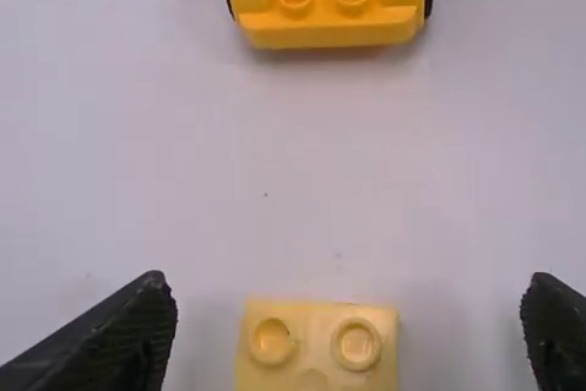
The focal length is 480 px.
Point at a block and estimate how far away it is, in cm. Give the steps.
Position in the image: (314, 367)
Endpoints: (235, 357), (397, 357)
Span in the image = 397 - 235 = 162 px
Actual span ~ 3.2 cm
Distance from the camera = focal length * actual span / span in the image = 480 * 3.2 / 162 = 9.5 cm
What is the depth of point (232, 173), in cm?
13.6
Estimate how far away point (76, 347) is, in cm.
6.4
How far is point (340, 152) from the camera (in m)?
0.136
